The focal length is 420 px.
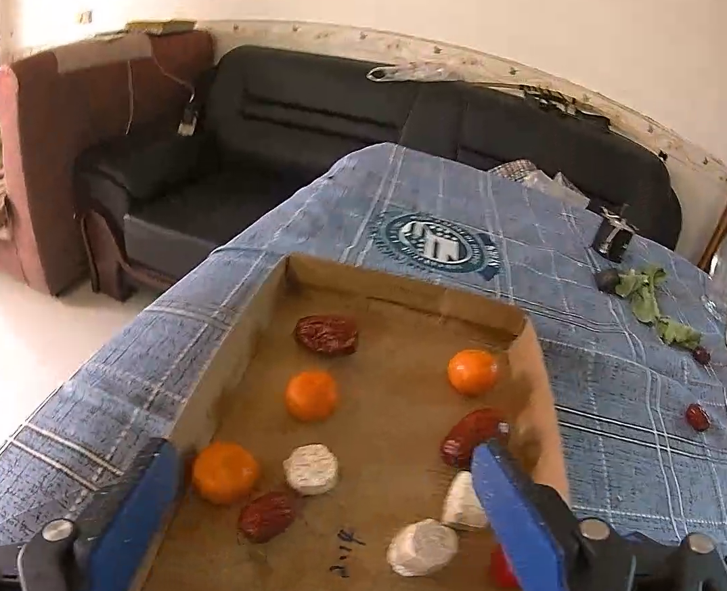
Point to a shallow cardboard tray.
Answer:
(397, 296)

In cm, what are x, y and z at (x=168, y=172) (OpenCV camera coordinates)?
(-63.9, -42.4, 124.3)

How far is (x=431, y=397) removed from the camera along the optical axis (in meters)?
0.27

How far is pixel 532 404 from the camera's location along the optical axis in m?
0.27

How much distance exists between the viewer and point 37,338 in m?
1.13

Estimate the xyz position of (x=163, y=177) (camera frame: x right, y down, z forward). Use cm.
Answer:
(-64.8, -40.1, 122.3)

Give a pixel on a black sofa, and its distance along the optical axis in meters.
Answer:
(397, 123), 1.334 meters

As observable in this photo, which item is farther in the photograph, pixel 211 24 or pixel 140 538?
pixel 211 24

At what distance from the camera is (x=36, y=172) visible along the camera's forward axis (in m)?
0.99

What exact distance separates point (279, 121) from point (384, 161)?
37.65 inches

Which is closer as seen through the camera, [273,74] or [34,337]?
[34,337]

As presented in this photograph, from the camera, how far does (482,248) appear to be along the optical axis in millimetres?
482

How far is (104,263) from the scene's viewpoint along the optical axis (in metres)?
1.28

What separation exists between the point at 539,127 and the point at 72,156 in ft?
5.16

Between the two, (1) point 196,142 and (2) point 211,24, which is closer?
(1) point 196,142

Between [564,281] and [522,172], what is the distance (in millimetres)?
736

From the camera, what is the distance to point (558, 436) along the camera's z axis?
0.731 feet

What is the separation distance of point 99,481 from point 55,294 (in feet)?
4.95

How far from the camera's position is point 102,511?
0.217 ft
